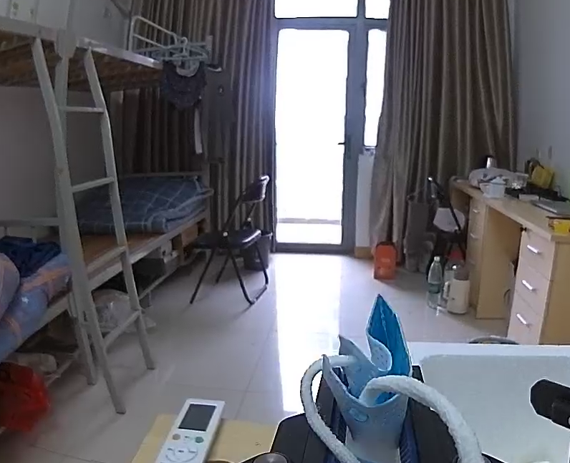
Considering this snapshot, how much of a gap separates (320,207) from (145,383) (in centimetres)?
234.4

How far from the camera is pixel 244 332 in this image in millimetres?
2331

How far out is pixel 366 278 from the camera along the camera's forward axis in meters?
3.159

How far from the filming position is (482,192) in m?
2.493

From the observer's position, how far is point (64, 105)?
61.26 inches

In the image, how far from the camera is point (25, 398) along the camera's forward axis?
1.338 m

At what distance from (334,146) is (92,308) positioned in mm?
2610

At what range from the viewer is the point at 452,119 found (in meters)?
3.271

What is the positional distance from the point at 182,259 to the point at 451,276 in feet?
6.272

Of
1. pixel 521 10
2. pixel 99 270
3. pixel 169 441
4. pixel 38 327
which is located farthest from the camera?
pixel 521 10

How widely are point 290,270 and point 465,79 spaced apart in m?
2.067

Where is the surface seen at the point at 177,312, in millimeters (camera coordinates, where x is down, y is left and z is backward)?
(473, 661, -2587)

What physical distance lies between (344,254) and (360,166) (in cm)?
76.2

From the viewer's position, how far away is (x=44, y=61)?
135.4 centimetres

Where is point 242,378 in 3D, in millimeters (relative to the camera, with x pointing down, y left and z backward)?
(642, 203, -1881)

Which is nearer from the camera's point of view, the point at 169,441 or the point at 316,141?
the point at 169,441

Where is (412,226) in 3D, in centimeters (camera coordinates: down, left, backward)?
(-4.1, -93.2, -314.0)

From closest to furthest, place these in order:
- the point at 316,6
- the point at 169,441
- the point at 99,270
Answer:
the point at 169,441, the point at 99,270, the point at 316,6

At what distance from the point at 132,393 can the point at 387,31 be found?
10.211ft

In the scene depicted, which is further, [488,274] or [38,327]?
[488,274]

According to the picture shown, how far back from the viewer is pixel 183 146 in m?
3.638

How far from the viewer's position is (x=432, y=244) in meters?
3.019

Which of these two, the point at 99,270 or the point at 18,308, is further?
the point at 99,270
